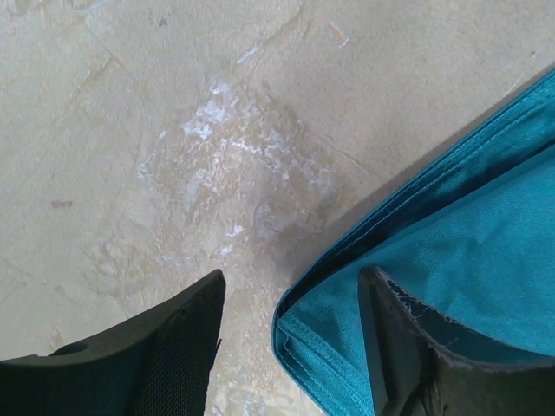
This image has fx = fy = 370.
Estimate the true distance between pixel (278, 185) and pixel (161, 375). Tell me briefly.
The distance is about 9.6 cm.
Quick one: pixel (156, 274) nearer the lens than pixel (435, 225)?
Nope.
Using depth, how far is pixel (233, 207) from pixel (435, 225)? Tell me briefly.
Just about 8.9 cm.
Tell me: pixel (233, 207) or pixel (70, 284), which is nearer the camera? Tell me briefly.
Pixel (233, 207) is closer to the camera.
Pixel (549, 172) is further than pixel (161, 375) by how much? Tell me briefly.
4.5 cm.
Please give distance of pixel (70, 284) from pixel (549, 172). Tell me briefly.
Straight line: 23.6 cm.
